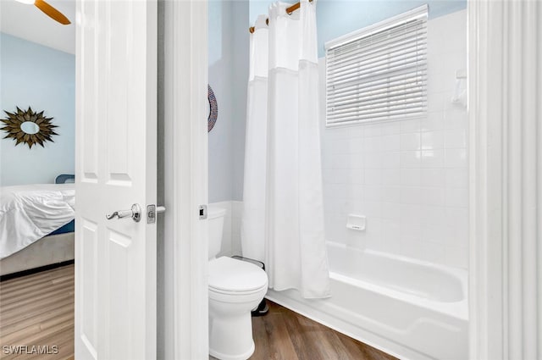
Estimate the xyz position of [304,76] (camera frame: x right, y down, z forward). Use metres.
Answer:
(0.22, -0.68, 1.79)

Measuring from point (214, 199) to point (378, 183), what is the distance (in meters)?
1.28

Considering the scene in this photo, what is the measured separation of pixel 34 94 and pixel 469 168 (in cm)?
496

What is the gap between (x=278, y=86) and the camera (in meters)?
1.87

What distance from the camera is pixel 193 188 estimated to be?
94cm

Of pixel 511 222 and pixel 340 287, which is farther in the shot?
pixel 340 287

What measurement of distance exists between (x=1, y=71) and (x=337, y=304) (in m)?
4.72

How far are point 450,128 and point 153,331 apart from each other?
1952 millimetres

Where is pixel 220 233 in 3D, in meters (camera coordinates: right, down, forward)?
(-0.34, 0.36, 1.84)

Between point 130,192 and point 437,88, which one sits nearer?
point 130,192

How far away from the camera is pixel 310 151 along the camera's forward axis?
1766 millimetres

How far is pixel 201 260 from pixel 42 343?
1.30 meters

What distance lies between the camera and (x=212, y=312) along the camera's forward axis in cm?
145

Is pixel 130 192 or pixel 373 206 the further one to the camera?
pixel 373 206

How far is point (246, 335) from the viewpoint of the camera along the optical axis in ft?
4.77

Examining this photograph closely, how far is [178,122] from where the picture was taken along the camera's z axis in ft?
3.06

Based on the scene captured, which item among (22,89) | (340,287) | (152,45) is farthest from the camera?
(22,89)

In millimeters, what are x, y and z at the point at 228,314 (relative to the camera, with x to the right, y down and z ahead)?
(-221, 695, 1402)

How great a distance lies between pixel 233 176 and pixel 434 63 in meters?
1.70

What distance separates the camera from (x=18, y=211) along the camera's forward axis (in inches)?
96.9

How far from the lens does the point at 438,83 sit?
5.92 ft

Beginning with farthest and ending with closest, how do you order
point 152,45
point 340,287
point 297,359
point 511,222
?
point 340,287, point 297,359, point 152,45, point 511,222

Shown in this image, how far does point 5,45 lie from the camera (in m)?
3.48
